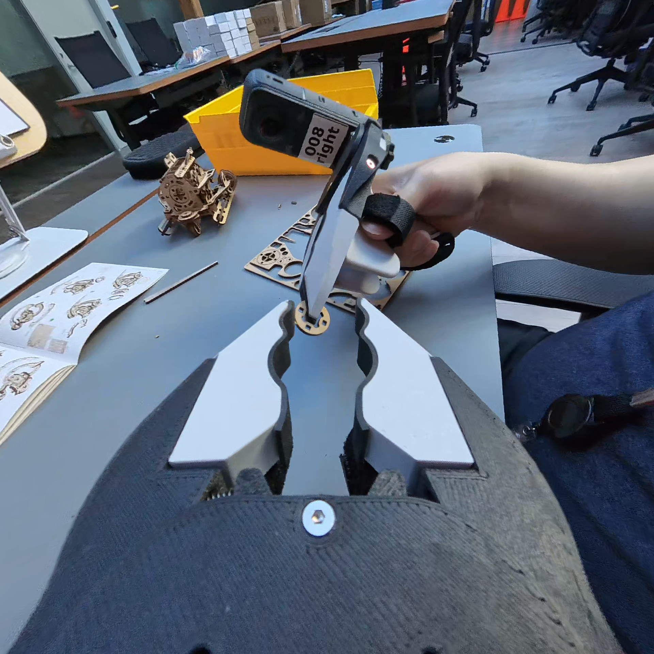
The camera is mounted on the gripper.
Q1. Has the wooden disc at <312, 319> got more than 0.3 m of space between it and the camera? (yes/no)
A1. no

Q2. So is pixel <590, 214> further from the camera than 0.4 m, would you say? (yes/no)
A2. no

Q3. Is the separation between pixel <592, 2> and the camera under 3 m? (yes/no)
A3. no

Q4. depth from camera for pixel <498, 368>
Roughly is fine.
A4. 0.2 m

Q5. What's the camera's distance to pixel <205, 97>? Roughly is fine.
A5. 2.6 m

